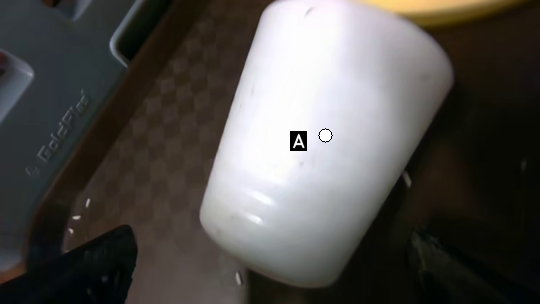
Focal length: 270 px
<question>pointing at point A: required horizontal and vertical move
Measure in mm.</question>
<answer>Right: 17 millimetres, up: 42 millimetres</answer>
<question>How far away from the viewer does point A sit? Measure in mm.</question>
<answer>Roughly 79 millimetres</answer>
